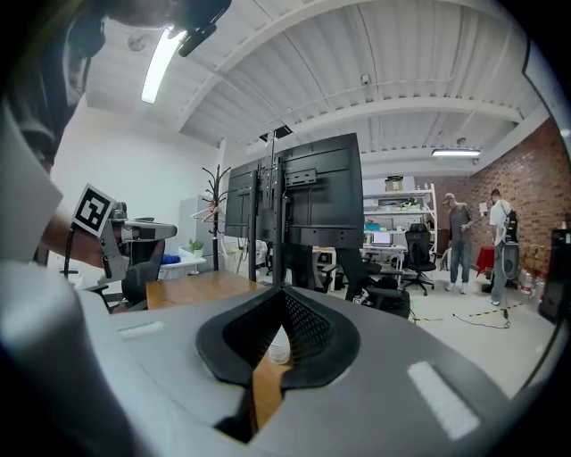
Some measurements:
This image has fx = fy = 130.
Operator: If you stretched a string from the spot at pixel 358,261 straight to the spot at pixel 292,122, how long would it be?
[A] 2.33m
[B] 4.80m
Robot: A
Operator: Is the spot at pixel 285,153 nearer the camera than the spot at pixel 245,131 is?
[A] No
[B] Yes
Robot: B
Operator: distance camera the spot at pixel 362,145
[A] 5.18m
[B] 2.39m
Robot: B
Operator: between the spot at pixel 292,122 and the spot at pixel 358,261 which is further from camera
[A] the spot at pixel 292,122
[B] the spot at pixel 358,261
Robot: A
